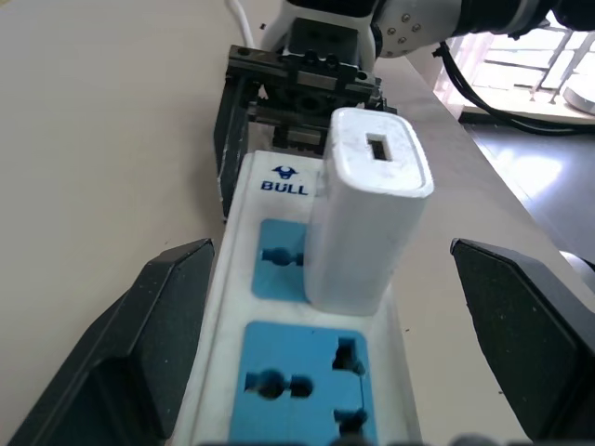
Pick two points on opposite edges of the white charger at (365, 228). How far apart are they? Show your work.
Real size ≈ 6.0 cm
Edge pixels: (347, 314), (391, 113)
Size in the image = sqrt((391 - 347)^2 + (314 - 113)^2) = 206 px
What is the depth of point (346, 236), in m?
0.091
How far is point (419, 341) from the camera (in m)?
0.147
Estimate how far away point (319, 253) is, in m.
0.099
